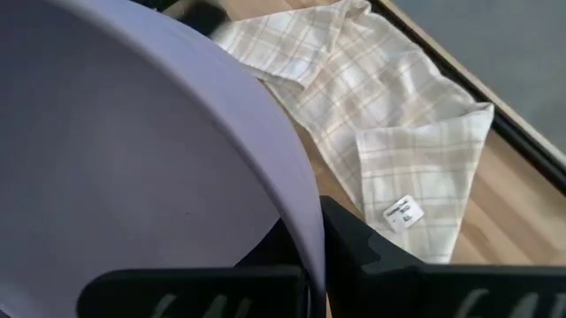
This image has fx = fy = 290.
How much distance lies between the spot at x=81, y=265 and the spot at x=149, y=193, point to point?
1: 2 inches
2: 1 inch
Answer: 1
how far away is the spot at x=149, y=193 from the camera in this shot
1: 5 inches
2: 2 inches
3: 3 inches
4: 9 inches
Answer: 1
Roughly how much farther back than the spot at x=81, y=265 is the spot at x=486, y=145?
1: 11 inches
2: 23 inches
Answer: 1
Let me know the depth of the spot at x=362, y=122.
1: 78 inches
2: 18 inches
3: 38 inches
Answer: 2
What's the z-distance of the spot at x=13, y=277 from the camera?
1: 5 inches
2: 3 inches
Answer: 1
